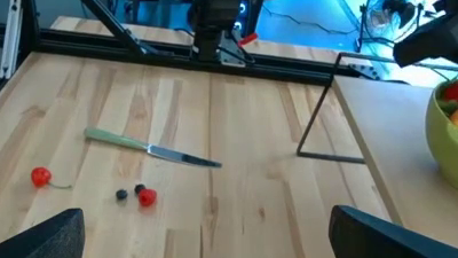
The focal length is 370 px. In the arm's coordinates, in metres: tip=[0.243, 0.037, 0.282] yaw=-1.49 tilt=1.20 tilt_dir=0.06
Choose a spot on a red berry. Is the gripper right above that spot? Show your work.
Red berry: pixel (145, 196)
Spot straight below the gripper: below the picture
Gap right in the picture ≈ -0.044 m
Gap up in the picture ≈ 0.269 m
Picture right, in the arm's axes = (cos(yaw), sin(yaw)) = (cos(-1.49), sin(-1.49)) = (0.081, -0.997)
Picture up, in the arm's axes = (-sin(yaw), cos(yaw)) = (0.997, 0.081)
Move = gap right × picture right + gap up × picture up = -0.044 × (0.081, -0.997) + 0.269 × (0.997, 0.081) = (0.265, 0.066) m
Goal = tip + move = (0.243, 0.037) + (0.265, 0.066) = (0.508, 0.103) m
Length of the move = √(0.265² + 0.066²) = 0.273 m
Lined up (within 0.02 m)? 0.273 ≥ 0.02, so no
